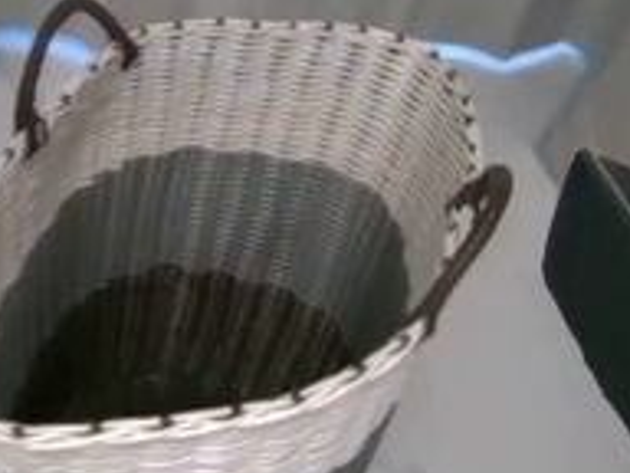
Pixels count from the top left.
what depth is pixel (313, 356) at
Measure in centimeters. -> 115.3
Tell me how far it is between pixel (296, 67) and pixel (60, 468). Measure in centimeters. -> 47.7
how far is pixel (313, 356) from pixel (342, 333) in real life
Measure in centimeters. -> 5.0
Is pixel (103, 113) out past 50 centimetres from the camera? -> yes
What distance separates pixel (306, 195) from the camera (centimeters)? -> 107.9
So which is further, pixel (342, 333) or pixel (60, 468)? -> pixel (342, 333)
Work out how far pixel (372, 274) is from the camera's viewpoint. Measure in centimeters. -> 106.3
